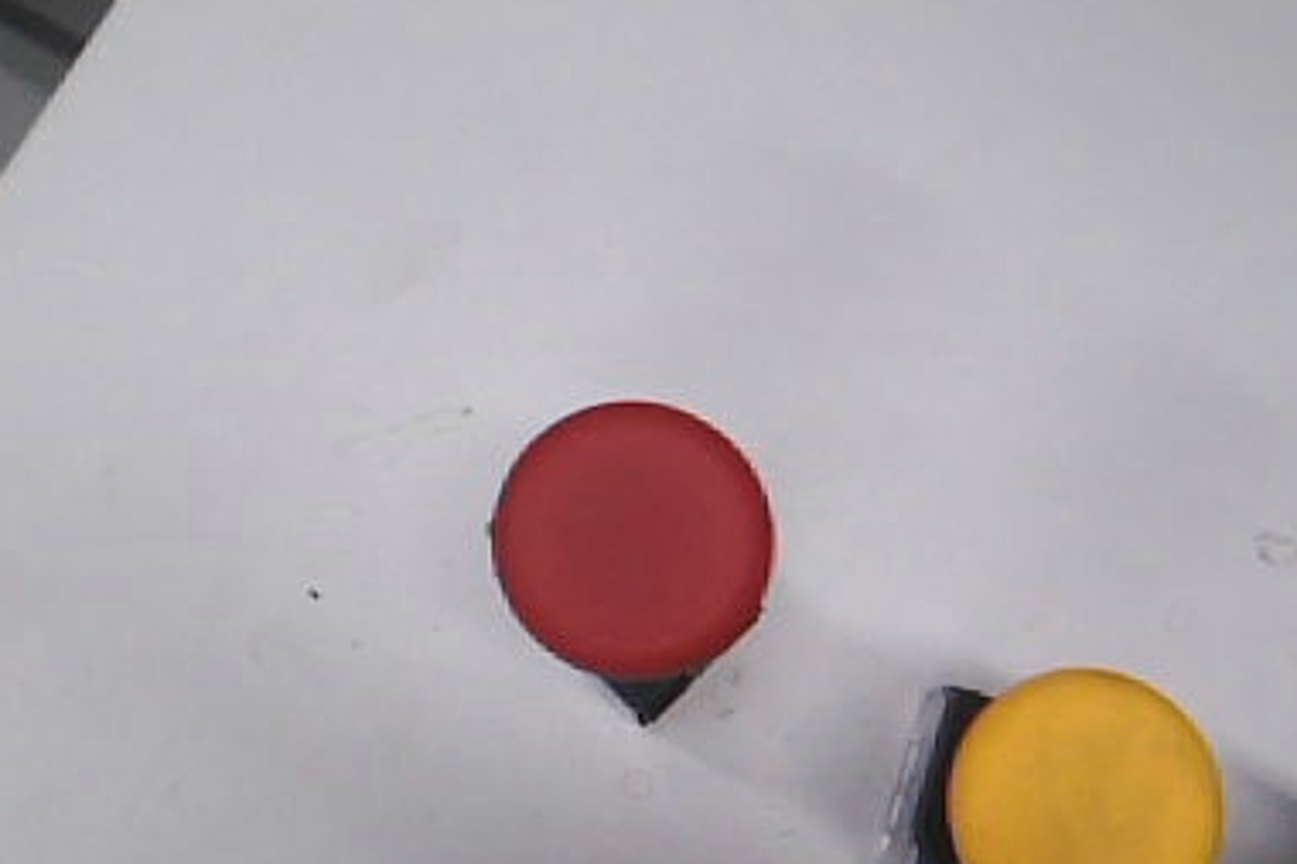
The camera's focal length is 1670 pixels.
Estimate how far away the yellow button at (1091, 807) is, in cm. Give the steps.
True size ≈ 3.8 cm
Opposite edges: (950, 807), (1220, 807)
Apparent size = 1220 - 950 = 270 px
Distance = focal length · true size / apparent size = 1670 · 3.8 / 270 = 23.5 cm
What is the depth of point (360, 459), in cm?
29.7
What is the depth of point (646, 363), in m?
0.30
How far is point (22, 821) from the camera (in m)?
0.28
